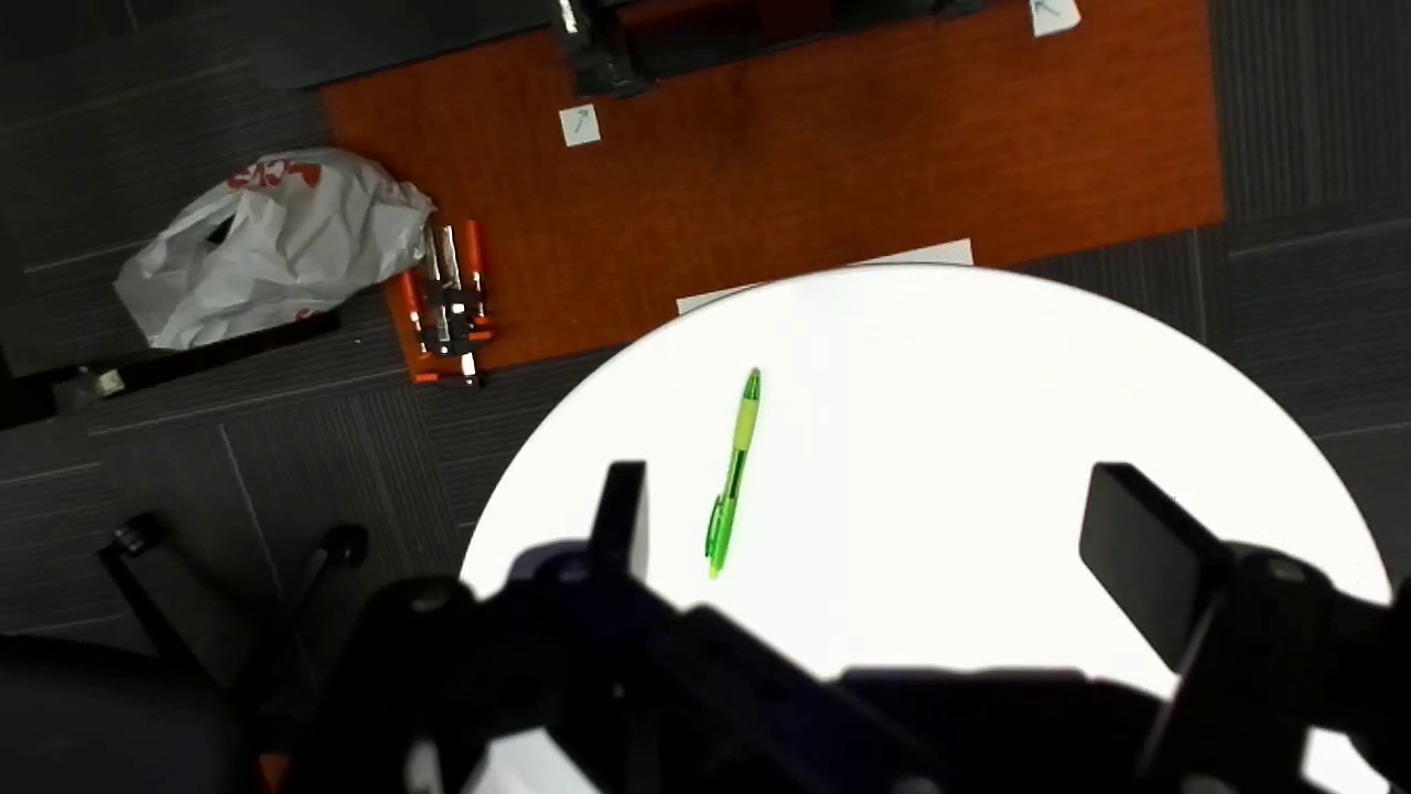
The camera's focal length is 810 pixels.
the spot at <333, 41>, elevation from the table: 2.0 cm
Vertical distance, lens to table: 46.9 cm
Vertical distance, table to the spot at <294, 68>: 2.2 cm
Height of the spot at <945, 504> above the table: 0.0 cm
